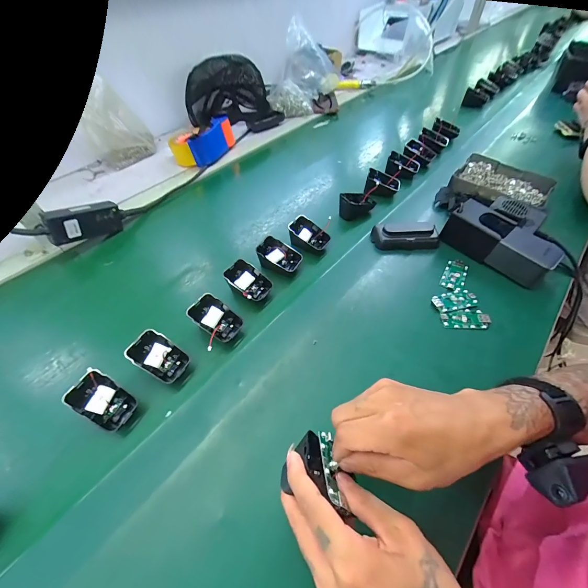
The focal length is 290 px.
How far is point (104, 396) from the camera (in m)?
0.325
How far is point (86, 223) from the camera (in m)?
0.503
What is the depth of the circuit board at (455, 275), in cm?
45.7
